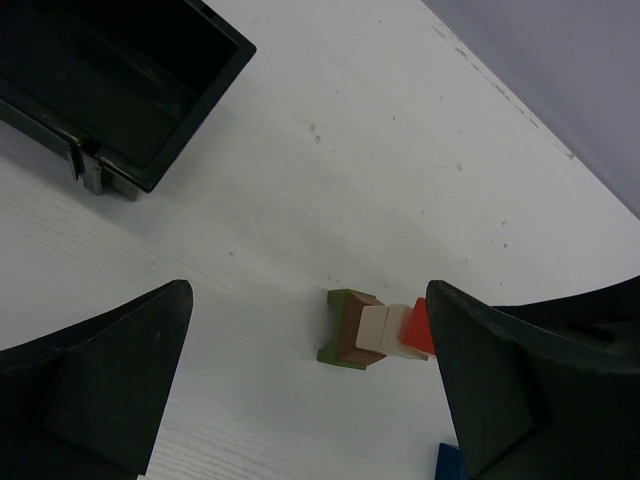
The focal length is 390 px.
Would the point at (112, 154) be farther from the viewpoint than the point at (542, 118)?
No.
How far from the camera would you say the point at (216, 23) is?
Approximately 23.6 cm.
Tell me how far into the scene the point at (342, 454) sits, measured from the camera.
Approximately 31.6 cm.
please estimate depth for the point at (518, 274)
Approximately 46.2 cm.
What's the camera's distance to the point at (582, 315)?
Approximately 16.8 cm.
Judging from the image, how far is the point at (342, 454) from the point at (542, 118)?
Approximately 51.1 cm.
